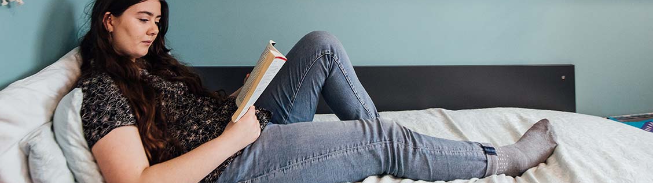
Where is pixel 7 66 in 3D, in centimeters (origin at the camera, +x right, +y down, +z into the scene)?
(-74, -6, 109)

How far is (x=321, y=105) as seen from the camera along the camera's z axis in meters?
2.08

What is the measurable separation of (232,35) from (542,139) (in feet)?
4.13

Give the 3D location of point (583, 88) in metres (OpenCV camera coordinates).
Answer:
(1.14, -0.01, 2.26)

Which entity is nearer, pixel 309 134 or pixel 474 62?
pixel 309 134

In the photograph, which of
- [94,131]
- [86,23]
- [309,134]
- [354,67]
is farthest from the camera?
[354,67]

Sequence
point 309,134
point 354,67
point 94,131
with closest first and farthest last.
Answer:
point 94,131, point 309,134, point 354,67

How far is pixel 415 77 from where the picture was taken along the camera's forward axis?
211 cm

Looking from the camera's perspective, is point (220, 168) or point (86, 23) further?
point (86, 23)

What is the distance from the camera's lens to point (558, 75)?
2177 mm

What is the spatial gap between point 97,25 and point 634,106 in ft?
7.35

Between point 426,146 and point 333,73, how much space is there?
0.32m

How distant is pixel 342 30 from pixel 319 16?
0.12 meters

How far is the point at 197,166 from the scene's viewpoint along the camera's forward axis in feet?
3.20

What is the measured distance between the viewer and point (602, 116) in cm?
228

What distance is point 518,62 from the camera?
2200 millimetres

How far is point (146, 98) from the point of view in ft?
3.50

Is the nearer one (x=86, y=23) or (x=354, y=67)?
(x=86, y=23)

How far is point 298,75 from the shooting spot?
131cm

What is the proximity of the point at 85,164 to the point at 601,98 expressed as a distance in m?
2.16

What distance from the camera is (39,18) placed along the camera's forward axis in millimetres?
1284

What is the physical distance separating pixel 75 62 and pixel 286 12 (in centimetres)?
100

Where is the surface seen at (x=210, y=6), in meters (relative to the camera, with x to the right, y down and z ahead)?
(-0.49, -0.36, 2.03)
